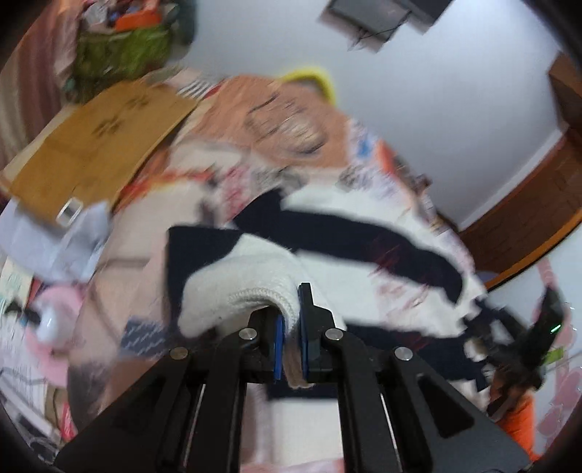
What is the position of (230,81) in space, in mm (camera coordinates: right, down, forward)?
(-188, -469, 548)

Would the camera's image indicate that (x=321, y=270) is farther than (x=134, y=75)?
No

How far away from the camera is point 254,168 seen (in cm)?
40.2

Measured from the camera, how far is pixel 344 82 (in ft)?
3.76

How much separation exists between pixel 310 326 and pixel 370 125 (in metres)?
1.62

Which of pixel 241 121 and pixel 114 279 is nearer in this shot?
pixel 114 279

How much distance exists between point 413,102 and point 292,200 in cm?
144.0

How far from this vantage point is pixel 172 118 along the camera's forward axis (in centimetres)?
45.6

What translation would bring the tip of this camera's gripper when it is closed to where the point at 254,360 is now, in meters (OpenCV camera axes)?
(-0.013, 0.009, -0.062)

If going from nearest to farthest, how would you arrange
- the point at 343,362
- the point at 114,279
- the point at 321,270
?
the point at 343,362 → the point at 114,279 → the point at 321,270

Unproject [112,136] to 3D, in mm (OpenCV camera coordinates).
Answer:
(-401, -221, 345)

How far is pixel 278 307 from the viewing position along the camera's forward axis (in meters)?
0.10

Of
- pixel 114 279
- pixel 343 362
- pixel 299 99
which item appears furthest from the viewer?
pixel 299 99

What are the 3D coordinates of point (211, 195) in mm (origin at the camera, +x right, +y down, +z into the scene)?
(-120, -60, 318)

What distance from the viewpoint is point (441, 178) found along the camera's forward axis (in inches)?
63.83

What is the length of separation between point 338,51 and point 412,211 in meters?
1.16

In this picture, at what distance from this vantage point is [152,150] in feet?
1.28

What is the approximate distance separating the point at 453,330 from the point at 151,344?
0.50m

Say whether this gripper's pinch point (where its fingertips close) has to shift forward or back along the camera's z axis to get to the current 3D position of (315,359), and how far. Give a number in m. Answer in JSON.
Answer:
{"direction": "back", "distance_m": 0.062}

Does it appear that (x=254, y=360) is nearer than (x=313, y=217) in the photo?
Yes

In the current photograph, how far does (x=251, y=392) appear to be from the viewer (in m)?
0.17

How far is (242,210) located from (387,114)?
1450mm

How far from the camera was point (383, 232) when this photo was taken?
0.38 m

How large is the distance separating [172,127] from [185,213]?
0.32m

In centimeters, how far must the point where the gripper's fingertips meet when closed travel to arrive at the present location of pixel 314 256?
17.4

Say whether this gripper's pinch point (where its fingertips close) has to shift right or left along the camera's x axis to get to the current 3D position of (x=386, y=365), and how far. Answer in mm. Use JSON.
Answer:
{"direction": "right", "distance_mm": 35}

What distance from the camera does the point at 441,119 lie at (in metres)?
1.20
